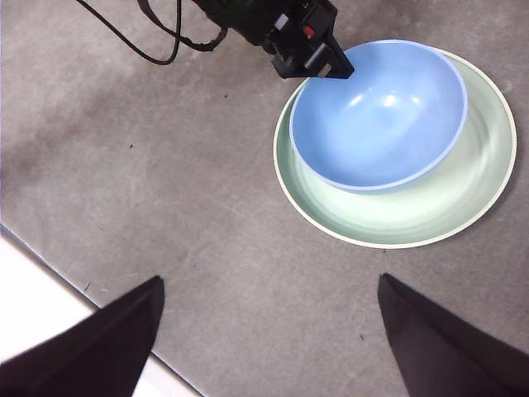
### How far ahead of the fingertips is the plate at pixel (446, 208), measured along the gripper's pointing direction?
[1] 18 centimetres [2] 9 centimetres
[1] 18 centimetres

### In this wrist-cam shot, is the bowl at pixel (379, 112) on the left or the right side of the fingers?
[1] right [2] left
[1] right

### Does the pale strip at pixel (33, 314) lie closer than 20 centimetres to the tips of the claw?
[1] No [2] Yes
[1] No

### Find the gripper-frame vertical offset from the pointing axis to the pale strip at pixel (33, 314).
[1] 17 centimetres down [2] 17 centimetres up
[1] 17 centimetres down

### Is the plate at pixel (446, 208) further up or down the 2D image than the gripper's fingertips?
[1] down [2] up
[2] up

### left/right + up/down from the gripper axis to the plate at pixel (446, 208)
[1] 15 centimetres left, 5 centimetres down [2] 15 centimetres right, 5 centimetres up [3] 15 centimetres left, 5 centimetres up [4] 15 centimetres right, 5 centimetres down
[4] 15 centimetres right, 5 centimetres down

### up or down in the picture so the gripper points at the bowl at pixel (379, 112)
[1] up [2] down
[1] up

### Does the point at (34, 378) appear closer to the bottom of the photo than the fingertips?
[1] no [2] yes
[2] yes

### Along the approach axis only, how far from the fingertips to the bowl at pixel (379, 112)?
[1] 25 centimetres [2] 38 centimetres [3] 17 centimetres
[1] 25 centimetres

